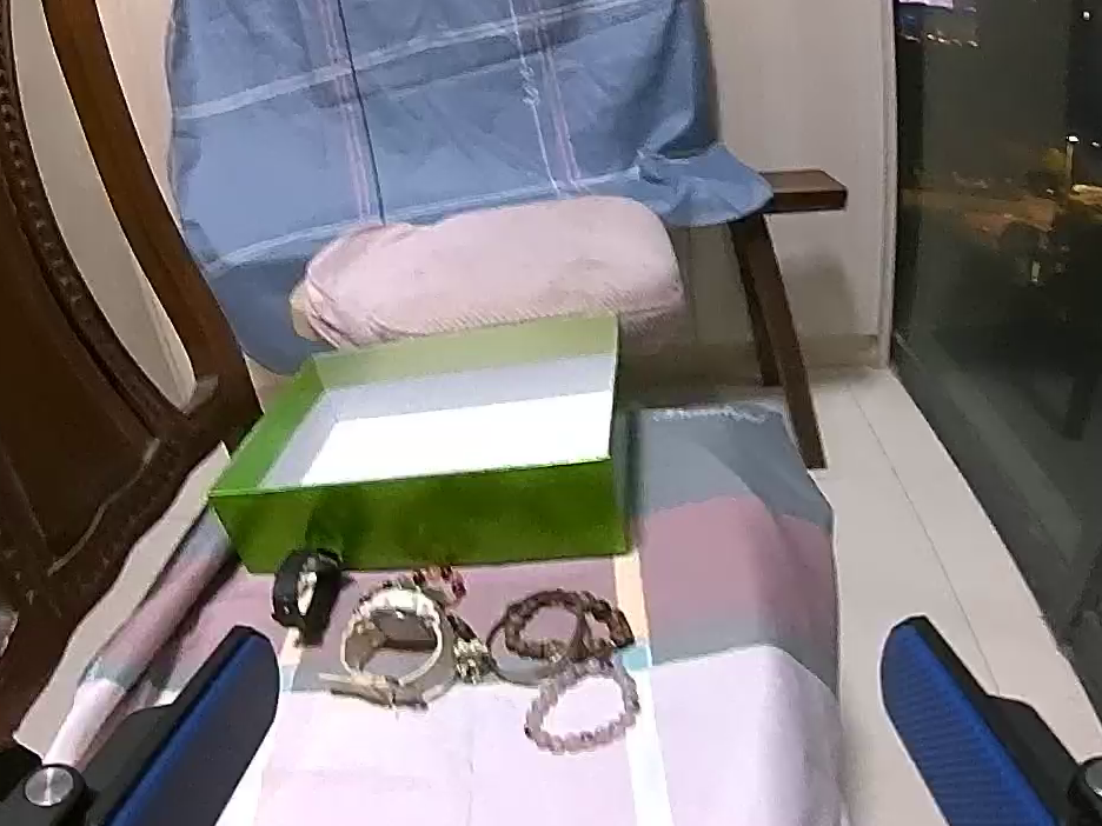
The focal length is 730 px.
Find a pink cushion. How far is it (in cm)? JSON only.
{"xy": [490, 278], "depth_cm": 67.9}
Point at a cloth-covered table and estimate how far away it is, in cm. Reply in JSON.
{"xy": [478, 813], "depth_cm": 30.0}
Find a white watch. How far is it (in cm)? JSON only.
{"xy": [396, 643], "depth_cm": 39.8}
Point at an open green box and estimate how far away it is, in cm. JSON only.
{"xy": [431, 507], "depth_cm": 42.8}
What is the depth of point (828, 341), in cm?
141.4
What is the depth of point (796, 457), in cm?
53.7
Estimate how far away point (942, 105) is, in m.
1.049
